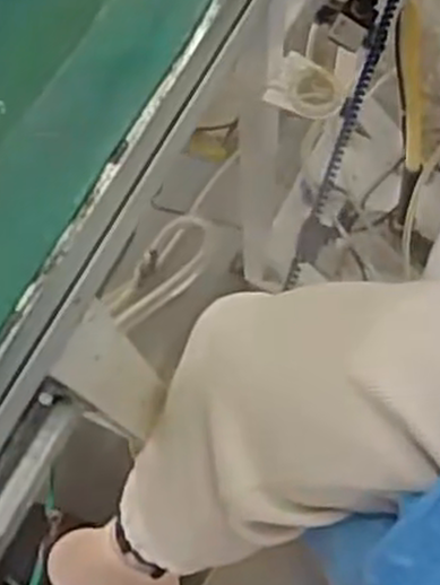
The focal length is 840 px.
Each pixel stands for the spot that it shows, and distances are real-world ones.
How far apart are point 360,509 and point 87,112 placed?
0.323 m

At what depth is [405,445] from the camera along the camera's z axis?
510mm

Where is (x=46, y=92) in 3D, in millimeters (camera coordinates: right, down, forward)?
(-73, -85, 358)

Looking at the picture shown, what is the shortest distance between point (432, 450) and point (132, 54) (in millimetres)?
295

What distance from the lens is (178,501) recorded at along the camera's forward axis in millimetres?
633

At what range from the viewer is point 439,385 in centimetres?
49.8

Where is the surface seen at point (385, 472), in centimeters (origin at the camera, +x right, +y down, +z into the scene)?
(10.1, 10.8, 51.7)

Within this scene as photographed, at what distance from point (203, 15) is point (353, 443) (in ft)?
0.907

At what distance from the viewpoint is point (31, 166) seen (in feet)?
1.151

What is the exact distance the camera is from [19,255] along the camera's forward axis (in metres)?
0.341

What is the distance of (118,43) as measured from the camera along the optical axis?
363 millimetres

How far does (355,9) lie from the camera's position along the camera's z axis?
79.7cm

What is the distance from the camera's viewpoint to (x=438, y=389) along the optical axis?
498mm

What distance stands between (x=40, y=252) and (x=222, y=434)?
9.20 inches

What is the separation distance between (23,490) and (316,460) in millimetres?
169

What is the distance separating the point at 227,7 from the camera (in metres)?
0.376

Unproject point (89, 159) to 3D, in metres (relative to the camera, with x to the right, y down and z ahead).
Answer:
(-0.053, -0.055, 0.351)
